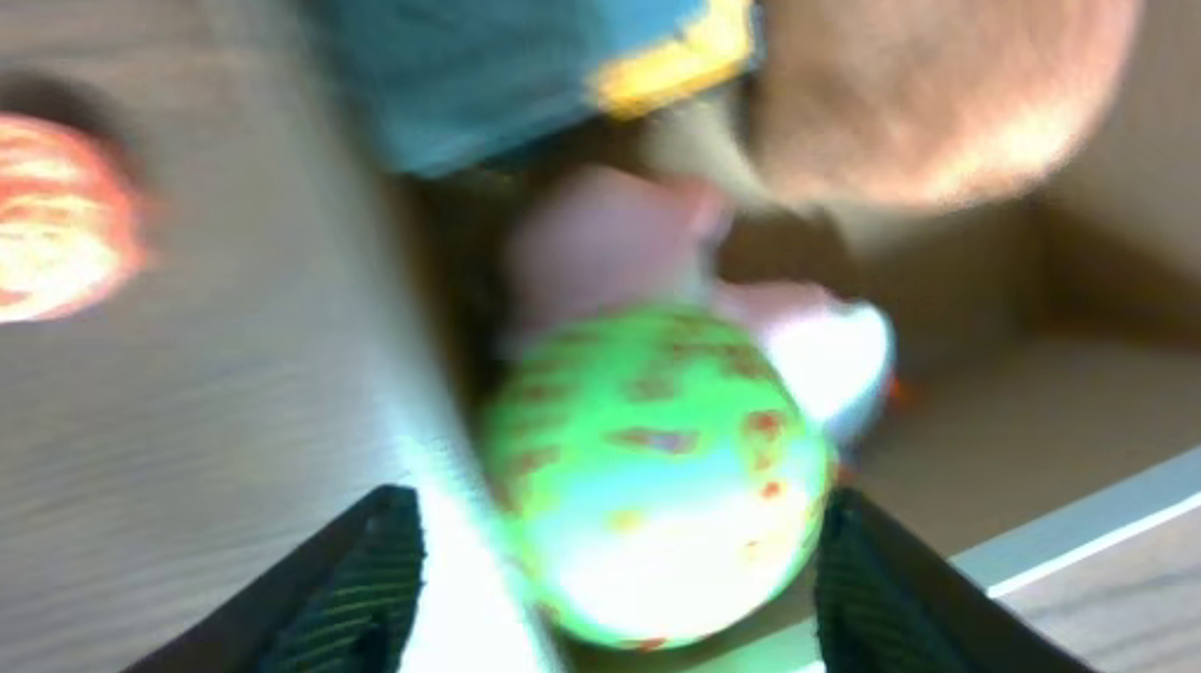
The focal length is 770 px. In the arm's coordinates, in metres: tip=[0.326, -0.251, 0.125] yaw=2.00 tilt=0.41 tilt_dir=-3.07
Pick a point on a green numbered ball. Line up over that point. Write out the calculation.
Green numbered ball: at (658, 457)
Spot straight below the gripper: (567, 442)
Offset right in the picture: about 0.015 m
Offset up in the picture: about -0.003 m
Picture right, in the arm's axes = (cos(yaw), sin(yaw)) = (cos(2.00), sin(2.00)) = (-0.416, 0.909)
Picture up, in the arm's axes = (-sin(yaw), cos(yaw)) = (-0.909, -0.416)
Move = offset right * picture right + offset up * picture up = 0.015 * (-0.416, 0.909) + (-0.003) * (-0.909, -0.416) = (-0.004, 0.015) m
Target = tip + move = (0.326, -0.251) + (-0.004, 0.015) = (0.322, -0.236) m
Distance to move = sqrt((-0.004)^2 + 0.015^2) = 0.016 m
Lined up to begin with (within 0.02 m)? 0.016 < 0.02, so yes
